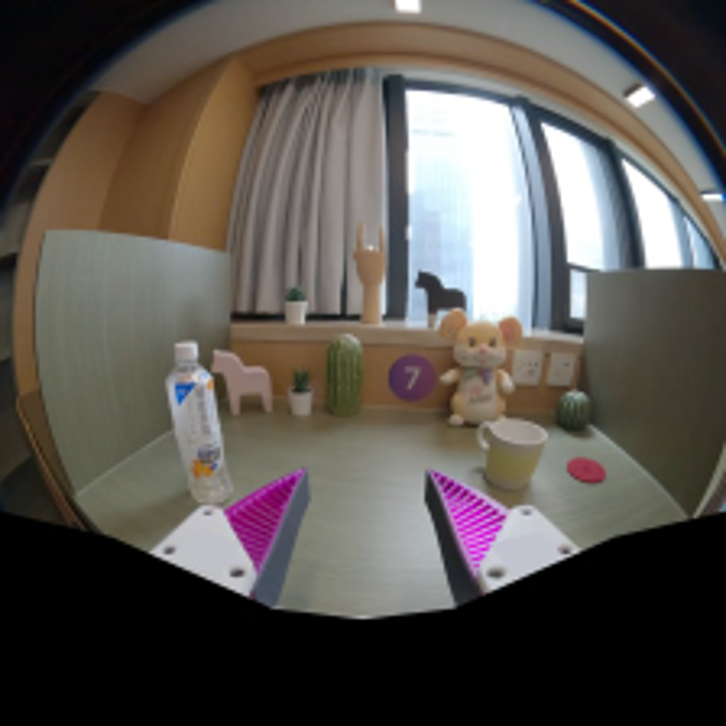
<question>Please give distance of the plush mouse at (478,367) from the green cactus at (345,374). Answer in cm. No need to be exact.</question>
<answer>~29 cm.</answer>
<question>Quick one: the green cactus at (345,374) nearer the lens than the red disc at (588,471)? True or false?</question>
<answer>False.</answer>
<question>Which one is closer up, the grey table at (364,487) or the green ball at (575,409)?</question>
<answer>The grey table.</answer>
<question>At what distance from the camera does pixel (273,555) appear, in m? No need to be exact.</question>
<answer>~0.08 m.</answer>
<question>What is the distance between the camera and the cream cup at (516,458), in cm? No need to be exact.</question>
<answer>~34 cm.</answer>
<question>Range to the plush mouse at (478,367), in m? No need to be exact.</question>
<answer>~0.59 m.</answer>
